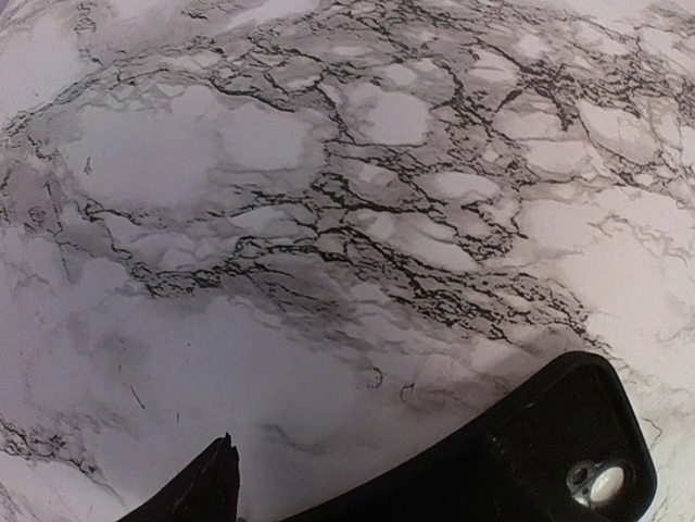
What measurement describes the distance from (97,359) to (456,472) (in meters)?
0.129

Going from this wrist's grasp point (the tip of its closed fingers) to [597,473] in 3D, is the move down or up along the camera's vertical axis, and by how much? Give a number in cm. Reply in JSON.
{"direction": "down", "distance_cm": 1.8}

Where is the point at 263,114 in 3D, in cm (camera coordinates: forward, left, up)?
(11.6, 3.1, 5.3)

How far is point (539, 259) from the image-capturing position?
0.107 metres

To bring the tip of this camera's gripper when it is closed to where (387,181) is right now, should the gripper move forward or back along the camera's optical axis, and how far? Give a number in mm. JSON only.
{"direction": "forward", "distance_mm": 19}

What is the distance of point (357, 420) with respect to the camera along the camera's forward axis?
0.104m

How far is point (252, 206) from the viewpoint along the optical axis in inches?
4.43

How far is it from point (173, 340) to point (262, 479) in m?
0.053

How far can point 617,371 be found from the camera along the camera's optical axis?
0.333 feet

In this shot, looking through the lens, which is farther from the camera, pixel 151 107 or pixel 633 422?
pixel 151 107

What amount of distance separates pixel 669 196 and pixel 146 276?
200mm

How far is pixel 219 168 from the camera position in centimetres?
11.5

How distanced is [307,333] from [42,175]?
14.0 cm

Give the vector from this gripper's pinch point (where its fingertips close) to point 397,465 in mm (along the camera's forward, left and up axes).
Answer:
(9, -13, -8)

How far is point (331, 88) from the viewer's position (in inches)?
4.57

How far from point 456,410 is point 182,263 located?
0.098 m

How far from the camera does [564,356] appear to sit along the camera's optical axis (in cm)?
10.3

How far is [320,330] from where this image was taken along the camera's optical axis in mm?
107

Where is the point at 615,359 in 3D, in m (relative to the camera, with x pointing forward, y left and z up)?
(0.102, -0.090, -0.031)

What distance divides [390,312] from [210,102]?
0.097 meters

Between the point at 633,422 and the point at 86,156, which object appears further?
the point at 86,156

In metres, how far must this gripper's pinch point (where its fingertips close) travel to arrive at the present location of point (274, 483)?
0.033

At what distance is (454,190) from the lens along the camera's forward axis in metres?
0.110

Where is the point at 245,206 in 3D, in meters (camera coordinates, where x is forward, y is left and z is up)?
(0.113, 0.035, 0.020)
